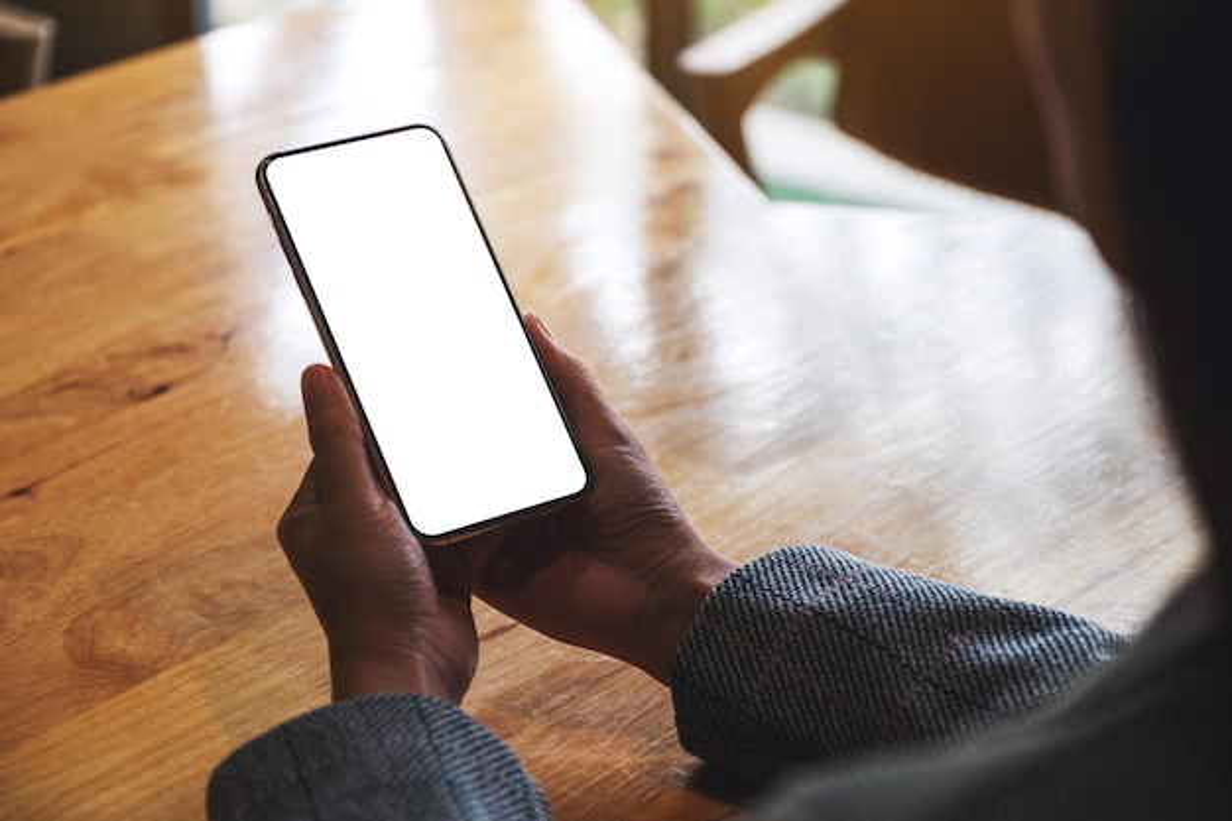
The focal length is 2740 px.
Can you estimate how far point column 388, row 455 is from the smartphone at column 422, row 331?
About 2.1 inches

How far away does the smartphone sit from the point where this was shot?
About 38.1 inches

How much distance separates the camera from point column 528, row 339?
About 38.6 inches

